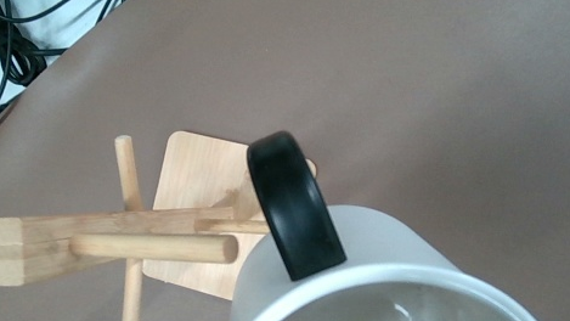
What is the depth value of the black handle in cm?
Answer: 12.1 centimeters
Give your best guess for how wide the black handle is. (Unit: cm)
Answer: 1.5 centimeters
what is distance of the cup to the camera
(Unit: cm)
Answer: 20.2 centimeters
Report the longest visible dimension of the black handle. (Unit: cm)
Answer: 3.8 centimeters
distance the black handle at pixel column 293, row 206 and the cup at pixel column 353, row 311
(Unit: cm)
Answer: 9.8 centimeters
